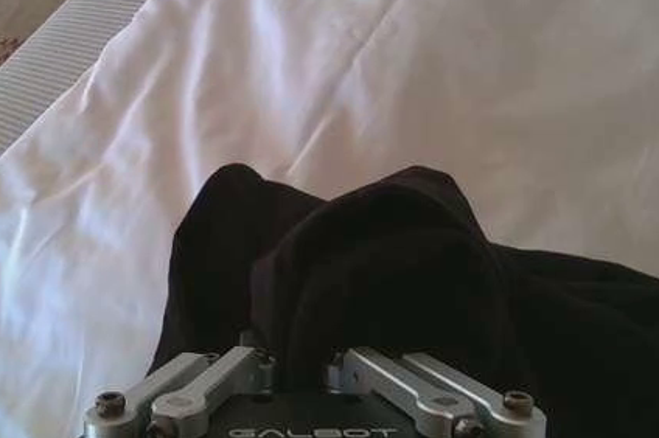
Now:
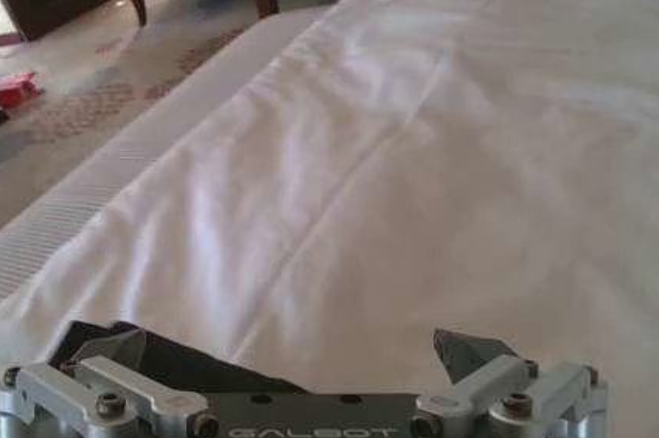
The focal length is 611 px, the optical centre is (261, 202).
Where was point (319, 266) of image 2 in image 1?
[394, 55]
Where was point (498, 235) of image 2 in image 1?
[602, 18]
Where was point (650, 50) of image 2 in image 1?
out of view
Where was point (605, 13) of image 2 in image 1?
out of view
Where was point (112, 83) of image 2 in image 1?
out of view
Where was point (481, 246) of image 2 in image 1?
[580, 31]
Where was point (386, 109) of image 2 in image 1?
out of view
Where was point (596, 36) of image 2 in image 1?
out of view
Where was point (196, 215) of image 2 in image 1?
out of view
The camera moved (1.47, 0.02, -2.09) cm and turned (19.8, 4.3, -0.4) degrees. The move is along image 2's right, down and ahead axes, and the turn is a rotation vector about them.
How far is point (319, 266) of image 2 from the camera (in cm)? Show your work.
In image 1: (394, 55)
Lens distortion: small
With the camera's turn undone = (394, 55) rotated by (-19.8, -4.3, 0.4) degrees = (344, 270)
Parallax in x = 344 - 319 = 25 px
Pixels from centre = 344 - 261 = 83 px
Depth = (focal length × move right - pixels from centre × move ahead) / parallax = (611 × 1.47 - 83 × (-2.09)) / 25 = (898.17 - (-173.47)) / 25 = 1071.64 / 25 = 42.9 cm
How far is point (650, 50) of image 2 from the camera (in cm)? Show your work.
In image 1: out of view, so can't triangulate
Depth ≈ 53.0 cm
